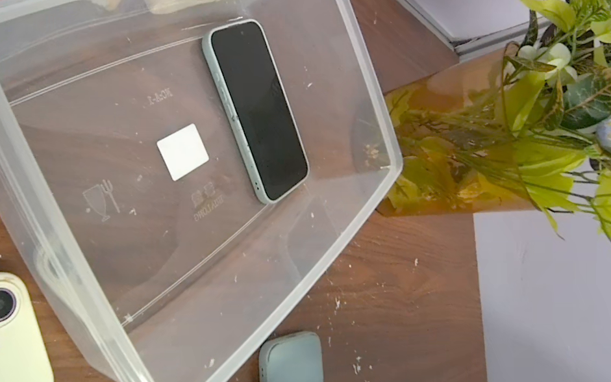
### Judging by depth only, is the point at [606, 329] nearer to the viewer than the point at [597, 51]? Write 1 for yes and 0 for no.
0

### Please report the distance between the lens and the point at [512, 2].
72.9 cm

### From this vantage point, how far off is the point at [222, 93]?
36.7 cm

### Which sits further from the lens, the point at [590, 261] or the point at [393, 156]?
the point at [590, 261]

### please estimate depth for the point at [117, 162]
28.4 cm

